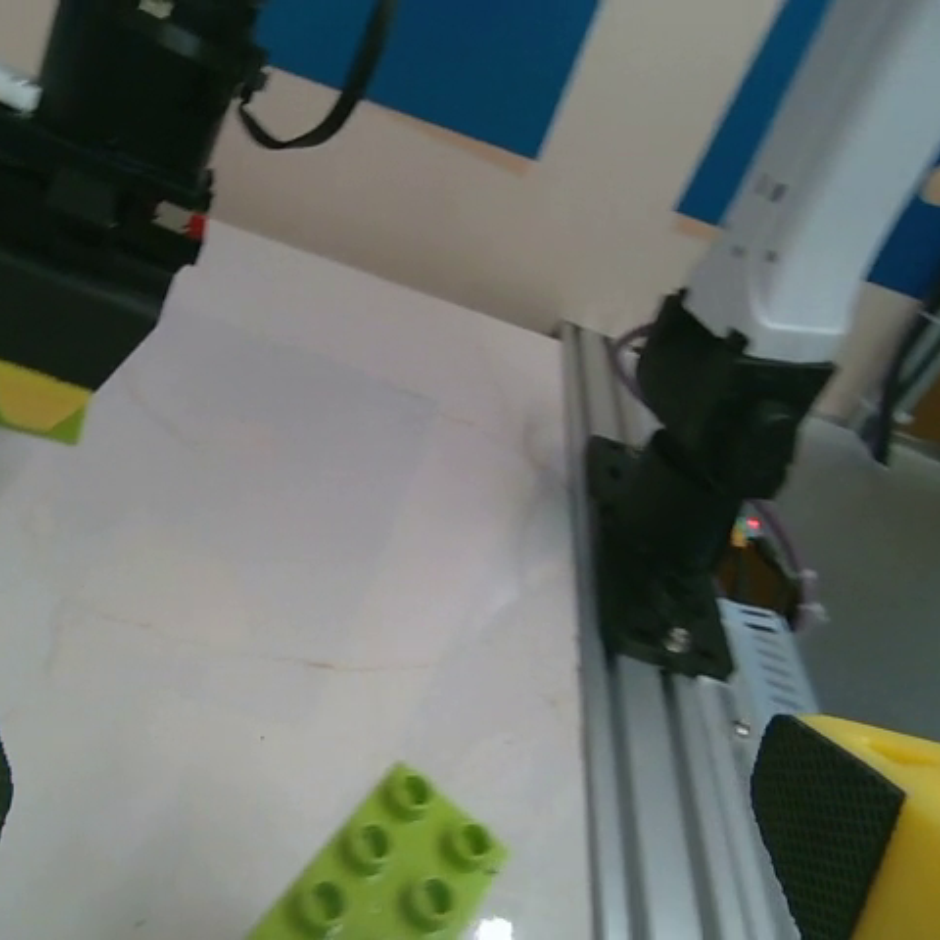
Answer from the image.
How far vertically does the long lime green lego brick near (x=408, y=870) sit from the gripper's forward line, in the gripper's own frame?
=> 2.8 inches down.
How far do I shift left or right to line up with the long lime green lego brick near (x=408, y=870)?
=> 0.3 inches right.
how far till the fingertips are even with the long lime green lego brick near (x=408, y=870)
=> 1.5 inches.
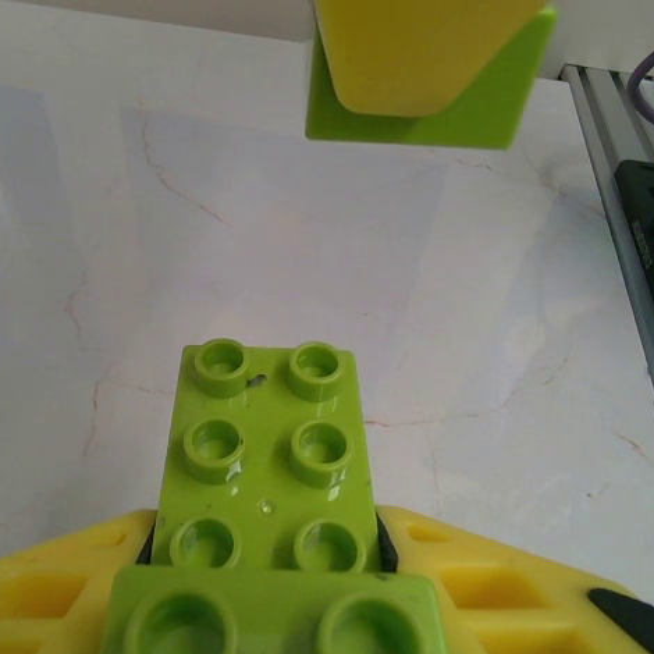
How far vertically does the long lime green lego brick near (x=266, y=473) sit from the gripper's forward line, in the gripper's own frame?
=> 0.7 inches up.
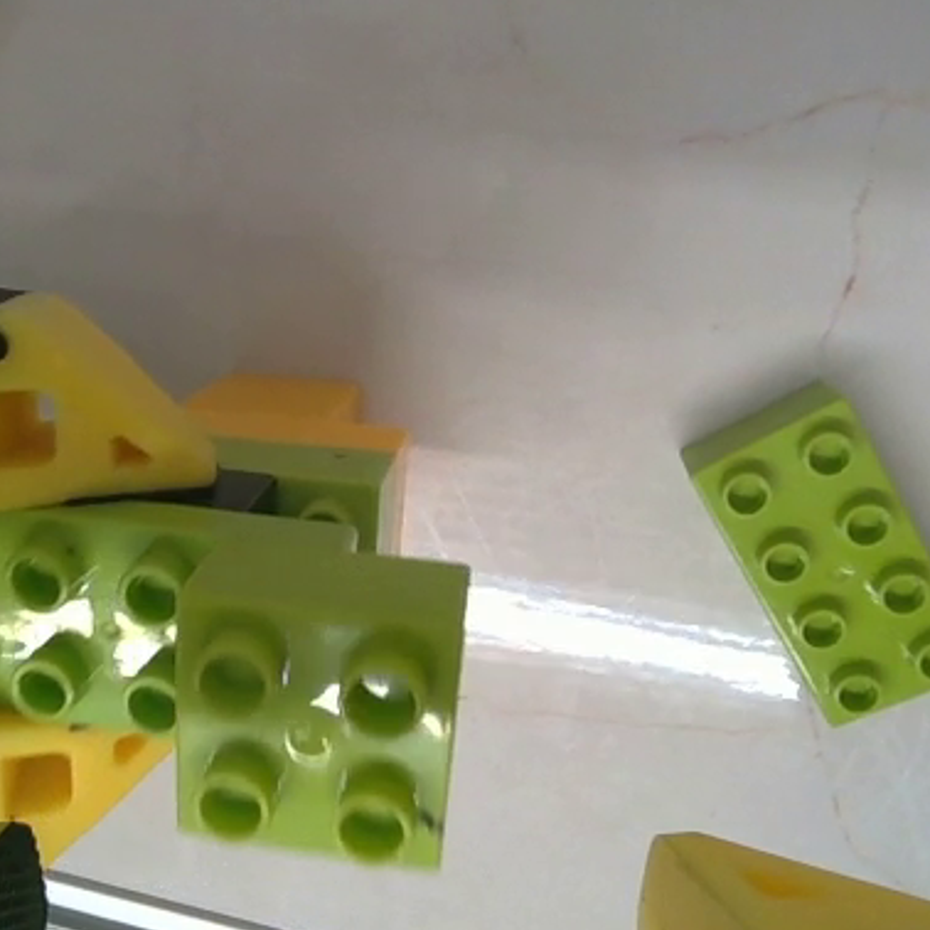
How far vertically does the lime green brick near (x=38, y=611) sit from the gripper's forward line, in the gripper's own frame?
=> 0.2 inches up.
